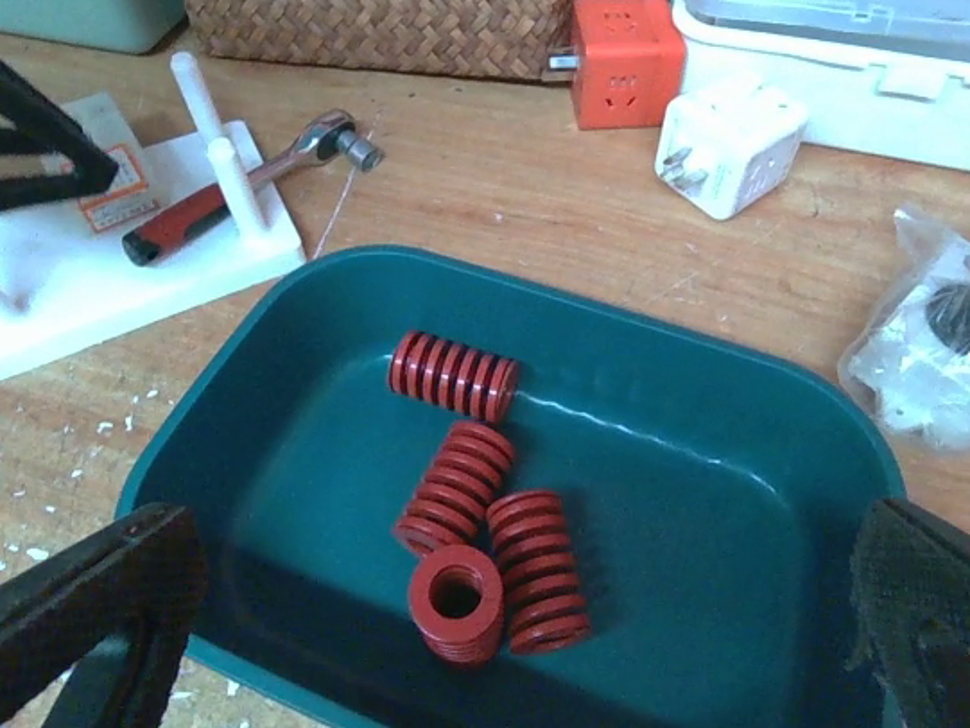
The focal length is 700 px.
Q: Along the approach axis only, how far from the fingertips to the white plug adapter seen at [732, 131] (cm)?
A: I'd say 28.8 centimeters.
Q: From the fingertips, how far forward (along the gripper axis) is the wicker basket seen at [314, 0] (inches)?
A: 15.7 inches from the fingertips.
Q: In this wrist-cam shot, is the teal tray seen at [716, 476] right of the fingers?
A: Yes
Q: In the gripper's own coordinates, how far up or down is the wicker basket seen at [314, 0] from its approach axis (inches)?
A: Go 1.6 inches up.
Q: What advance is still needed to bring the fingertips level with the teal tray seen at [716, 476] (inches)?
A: That'd be 6.3 inches.
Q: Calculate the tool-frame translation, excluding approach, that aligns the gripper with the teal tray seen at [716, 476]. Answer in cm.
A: It's 7.9 centimeters right and 13.0 centimeters down in the gripper's frame.
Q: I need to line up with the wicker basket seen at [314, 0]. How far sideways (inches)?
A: Something like 5.4 inches left.
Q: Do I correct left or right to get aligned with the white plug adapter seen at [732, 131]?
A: My answer: right.
